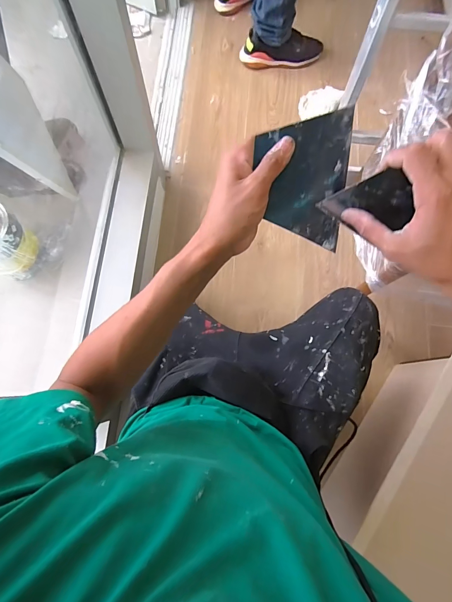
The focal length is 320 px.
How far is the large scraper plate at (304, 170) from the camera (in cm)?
33.9
